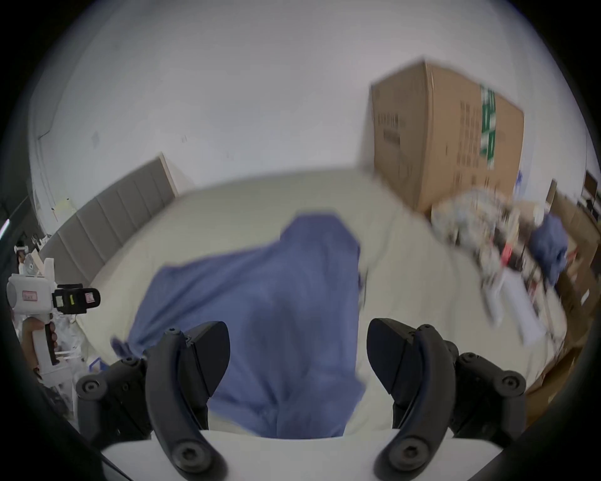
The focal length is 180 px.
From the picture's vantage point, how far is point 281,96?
2.600 ft

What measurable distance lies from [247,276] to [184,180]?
121.5cm

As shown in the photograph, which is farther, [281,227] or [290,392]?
[281,227]

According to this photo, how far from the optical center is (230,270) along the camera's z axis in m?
0.439

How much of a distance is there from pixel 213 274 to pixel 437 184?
721 mm

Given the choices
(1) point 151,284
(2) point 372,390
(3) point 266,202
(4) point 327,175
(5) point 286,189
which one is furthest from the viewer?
(4) point 327,175

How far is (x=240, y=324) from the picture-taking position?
0.316 m

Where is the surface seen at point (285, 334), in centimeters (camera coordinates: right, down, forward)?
(-2.8, 17.0, 29.3)

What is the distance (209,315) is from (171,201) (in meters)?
1.228

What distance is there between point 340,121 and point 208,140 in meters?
0.853

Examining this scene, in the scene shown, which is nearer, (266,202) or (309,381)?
(309,381)

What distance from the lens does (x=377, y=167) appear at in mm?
881

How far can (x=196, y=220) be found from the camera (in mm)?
725

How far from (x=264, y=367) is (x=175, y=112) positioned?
1488 millimetres

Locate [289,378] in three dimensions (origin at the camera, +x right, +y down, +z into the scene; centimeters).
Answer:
(-1.8, 21.5, 22.5)

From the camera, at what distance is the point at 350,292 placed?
13.48 inches

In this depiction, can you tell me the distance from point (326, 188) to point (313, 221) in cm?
29.7

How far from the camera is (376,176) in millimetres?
845

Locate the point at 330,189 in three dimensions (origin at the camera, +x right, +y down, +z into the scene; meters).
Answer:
(0.129, -0.223, 0.749)

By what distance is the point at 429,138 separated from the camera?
1.198 feet

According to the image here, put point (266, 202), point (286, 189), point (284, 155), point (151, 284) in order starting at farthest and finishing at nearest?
1. point (284, 155)
2. point (286, 189)
3. point (266, 202)
4. point (151, 284)

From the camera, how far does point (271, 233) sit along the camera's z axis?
545 mm

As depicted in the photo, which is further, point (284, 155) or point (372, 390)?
point (284, 155)
